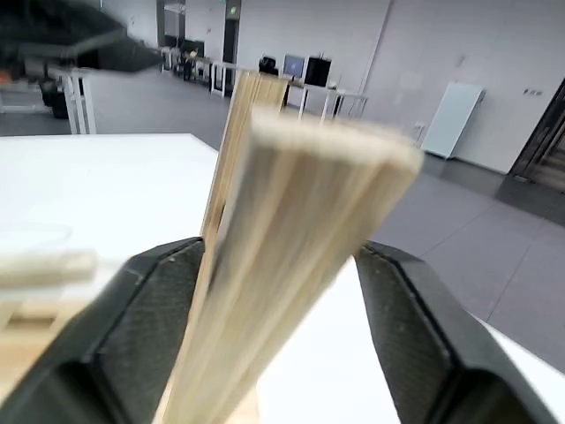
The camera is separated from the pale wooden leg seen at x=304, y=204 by 7.1 cm.
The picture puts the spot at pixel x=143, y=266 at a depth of 6.7 cm.
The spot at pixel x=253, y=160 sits 6.5 cm from the camera.
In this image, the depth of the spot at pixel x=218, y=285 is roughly 9.1 cm.
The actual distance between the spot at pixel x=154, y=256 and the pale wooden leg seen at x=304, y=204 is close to 4.3 cm.
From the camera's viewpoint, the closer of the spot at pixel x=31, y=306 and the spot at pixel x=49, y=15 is the spot at pixel x=49, y=15.
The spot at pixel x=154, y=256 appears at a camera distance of 7.2 cm.
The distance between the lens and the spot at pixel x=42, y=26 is 15.3 cm.
